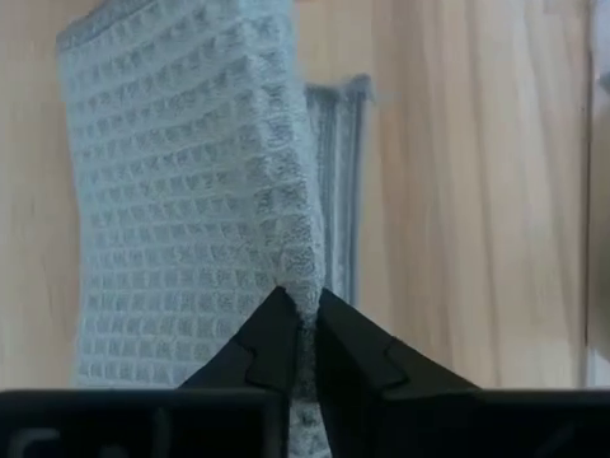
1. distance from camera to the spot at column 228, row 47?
11cm.
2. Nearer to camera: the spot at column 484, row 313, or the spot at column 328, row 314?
The spot at column 328, row 314.
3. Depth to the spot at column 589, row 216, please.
21cm.
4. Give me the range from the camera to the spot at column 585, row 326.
21cm.
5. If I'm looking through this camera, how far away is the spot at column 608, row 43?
22cm.
